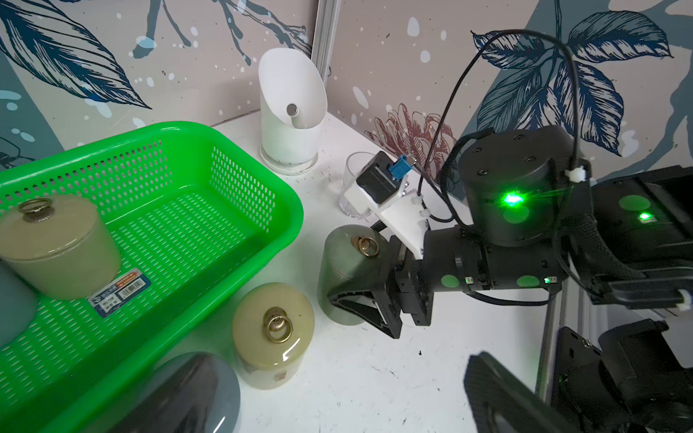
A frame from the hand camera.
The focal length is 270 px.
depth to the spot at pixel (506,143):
0.192 metres.
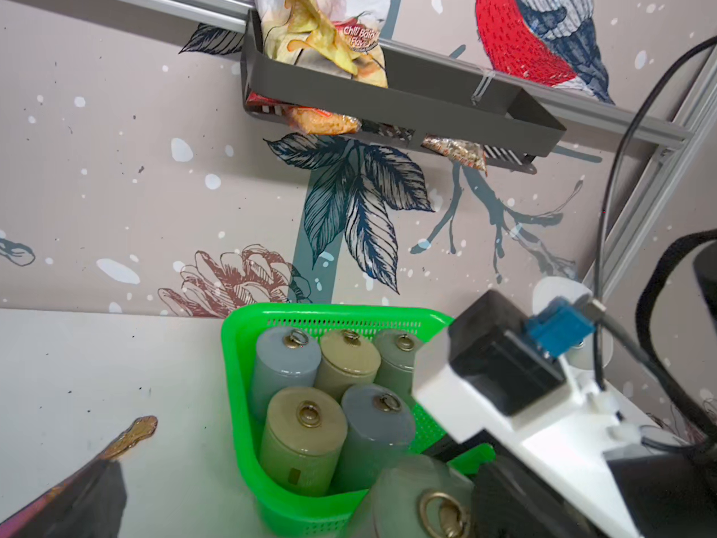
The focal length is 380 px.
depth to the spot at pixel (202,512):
0.351 metres.
